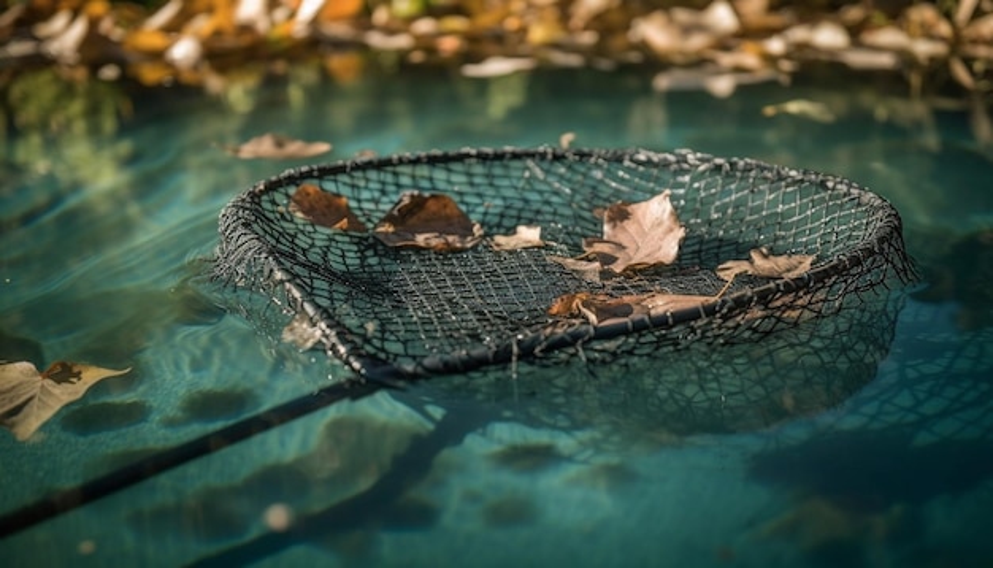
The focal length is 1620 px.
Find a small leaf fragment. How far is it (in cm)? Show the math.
Position in the image: (622, 305)
Opposite edges: (548, 311), (716, 299)
Size in the image = √((716 - 548)² + (311 - 299)²) = 168 px
True size ≈ 9.9 cm
Depth = focal length × true size / size in the image = 1620 × 9.9 / 168 = 95.5 cm
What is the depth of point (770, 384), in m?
0.945
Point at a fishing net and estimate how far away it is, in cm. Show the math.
Position in the image: (522, 281)
Opposite edges: (218, 257), (912, 276)
Size in the image = √((912 - 218)² + (276 - 257)²) = 694 px
True size ≈ 43.5 cm
Depth = focal length × true size / size in the image = 1620 × 43.5 / 694 = 101.5 cm
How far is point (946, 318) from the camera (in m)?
1.022
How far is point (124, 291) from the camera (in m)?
1.091
